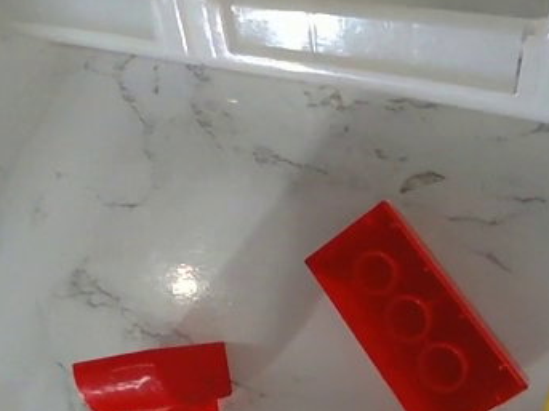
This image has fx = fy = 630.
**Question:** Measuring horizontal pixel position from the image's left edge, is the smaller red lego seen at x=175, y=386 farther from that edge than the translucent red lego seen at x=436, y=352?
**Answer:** No

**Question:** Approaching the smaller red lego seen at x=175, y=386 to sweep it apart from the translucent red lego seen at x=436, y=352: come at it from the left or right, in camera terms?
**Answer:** Right

